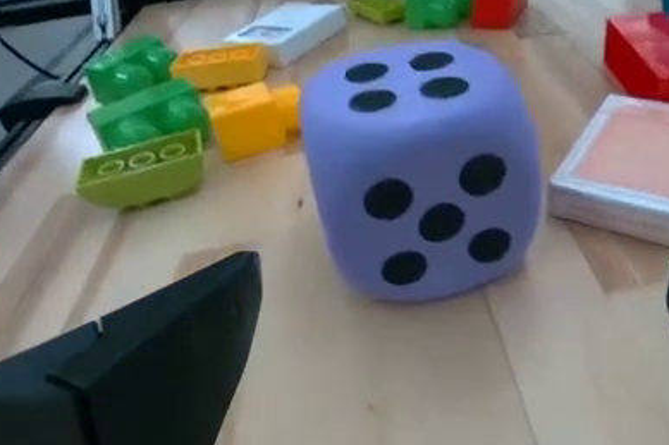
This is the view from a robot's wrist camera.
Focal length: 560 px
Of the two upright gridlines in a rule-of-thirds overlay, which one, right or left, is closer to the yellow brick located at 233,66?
Left.
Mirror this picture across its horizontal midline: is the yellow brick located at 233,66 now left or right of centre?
Left.
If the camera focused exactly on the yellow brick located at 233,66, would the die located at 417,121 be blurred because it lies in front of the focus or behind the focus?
In front of the focus.
